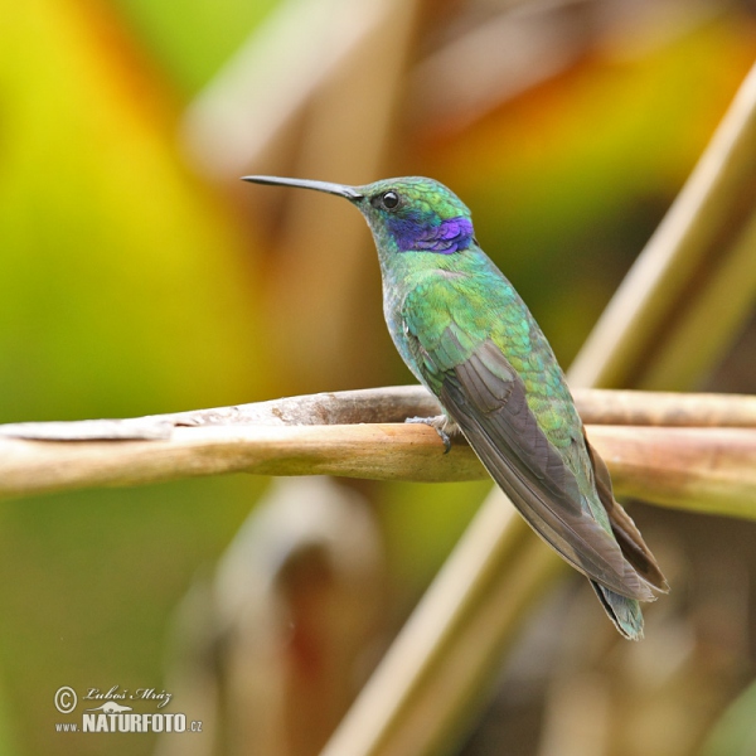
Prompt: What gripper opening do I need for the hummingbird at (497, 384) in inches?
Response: 0.9 inches

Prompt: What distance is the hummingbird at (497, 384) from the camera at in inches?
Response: 9.5 inches

